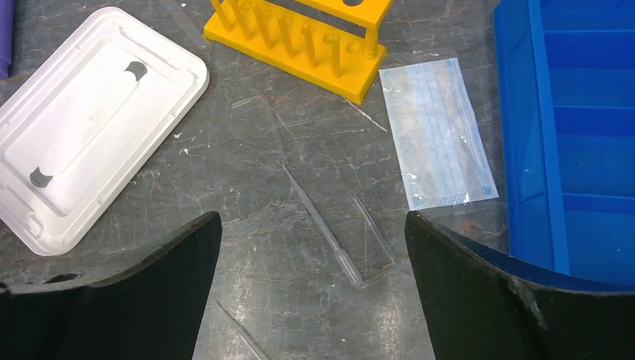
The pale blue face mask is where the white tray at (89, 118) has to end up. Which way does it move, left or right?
right
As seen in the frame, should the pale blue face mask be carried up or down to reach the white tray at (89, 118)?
up
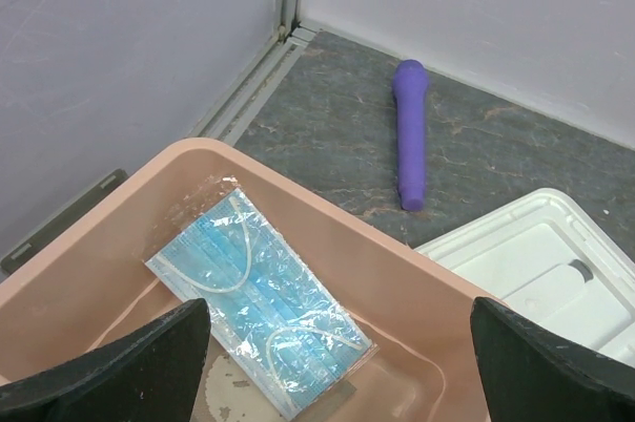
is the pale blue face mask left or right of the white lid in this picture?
left
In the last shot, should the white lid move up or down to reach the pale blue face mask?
down
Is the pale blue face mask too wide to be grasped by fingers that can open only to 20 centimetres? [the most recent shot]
no
